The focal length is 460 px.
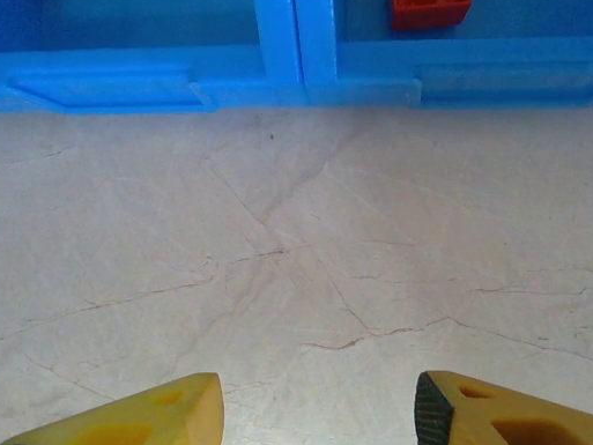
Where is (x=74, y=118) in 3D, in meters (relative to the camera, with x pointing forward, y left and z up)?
(0.232, 0.112, 0.052)

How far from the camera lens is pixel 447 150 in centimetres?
20.7

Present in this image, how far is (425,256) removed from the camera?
0.207 metres

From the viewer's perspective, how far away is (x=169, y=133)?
22.5cm

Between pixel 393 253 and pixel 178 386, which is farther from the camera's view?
pixel 393 253

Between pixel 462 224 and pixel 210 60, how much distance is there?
0.129 metres

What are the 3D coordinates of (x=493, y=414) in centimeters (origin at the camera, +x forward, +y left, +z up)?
(7.0, -3.1, -3.0)

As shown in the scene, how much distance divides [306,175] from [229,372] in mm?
101

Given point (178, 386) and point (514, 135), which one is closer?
point (178, 386)

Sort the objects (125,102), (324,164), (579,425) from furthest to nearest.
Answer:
1. (324,164)
2. (125,102)
3. (579,425)

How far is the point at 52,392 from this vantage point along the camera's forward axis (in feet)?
0.749

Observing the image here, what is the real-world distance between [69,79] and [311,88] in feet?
0.297

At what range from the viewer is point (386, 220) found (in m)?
0.210

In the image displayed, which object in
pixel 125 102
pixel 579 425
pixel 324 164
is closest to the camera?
pixel 579 425

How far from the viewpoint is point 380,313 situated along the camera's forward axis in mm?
208

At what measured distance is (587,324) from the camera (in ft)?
0.643

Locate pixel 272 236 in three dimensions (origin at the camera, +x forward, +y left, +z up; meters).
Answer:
(0.216, 0.011, -0.007)

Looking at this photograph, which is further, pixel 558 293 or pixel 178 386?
pixel 558 293

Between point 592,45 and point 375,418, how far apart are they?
173 millimetres

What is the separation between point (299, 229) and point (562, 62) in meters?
0.124

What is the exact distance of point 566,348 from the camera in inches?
7.75

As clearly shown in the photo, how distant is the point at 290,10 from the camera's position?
0.443 feet
